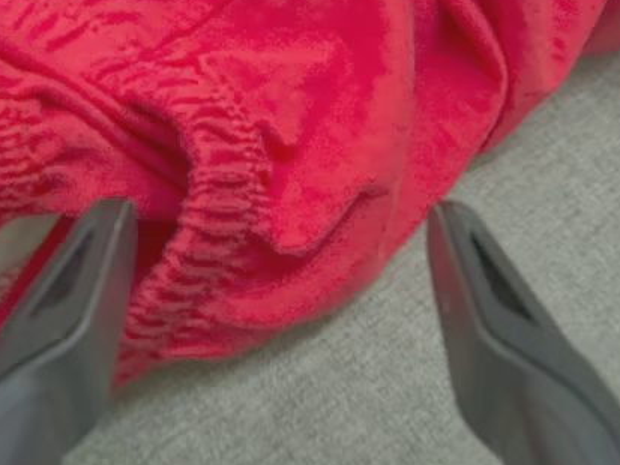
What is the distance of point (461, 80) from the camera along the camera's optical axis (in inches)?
6.53

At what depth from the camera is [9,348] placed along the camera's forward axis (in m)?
0.077

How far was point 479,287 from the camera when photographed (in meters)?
0.089

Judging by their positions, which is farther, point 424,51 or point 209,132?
point 424,51

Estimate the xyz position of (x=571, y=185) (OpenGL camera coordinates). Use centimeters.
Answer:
(6.4, 1.2, -18.4)

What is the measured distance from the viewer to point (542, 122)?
0.191 m

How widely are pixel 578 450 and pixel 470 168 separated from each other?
0.111 metres

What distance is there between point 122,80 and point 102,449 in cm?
6.1

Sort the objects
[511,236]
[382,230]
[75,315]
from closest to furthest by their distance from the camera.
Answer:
[75,315]
[382,230]
[511,236]

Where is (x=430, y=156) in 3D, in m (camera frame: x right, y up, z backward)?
(0.026, 0.017, -0.161)

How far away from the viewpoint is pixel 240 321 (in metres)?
0.128

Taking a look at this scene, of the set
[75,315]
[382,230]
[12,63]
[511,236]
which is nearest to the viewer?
[75,315]

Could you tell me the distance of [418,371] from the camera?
0.147 metres

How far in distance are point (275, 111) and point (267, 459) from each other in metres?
0.061

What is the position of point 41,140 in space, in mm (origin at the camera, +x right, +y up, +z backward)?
(-42, 15, -111)

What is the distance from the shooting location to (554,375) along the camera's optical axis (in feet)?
0.257

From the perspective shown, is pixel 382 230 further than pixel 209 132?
Yes

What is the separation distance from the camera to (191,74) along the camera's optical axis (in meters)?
0.123

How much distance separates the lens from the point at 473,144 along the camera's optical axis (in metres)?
0.165

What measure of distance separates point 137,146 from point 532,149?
0.351 feet

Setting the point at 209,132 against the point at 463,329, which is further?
the point at 209,132

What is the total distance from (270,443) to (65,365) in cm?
6.1

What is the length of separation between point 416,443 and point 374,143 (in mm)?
56
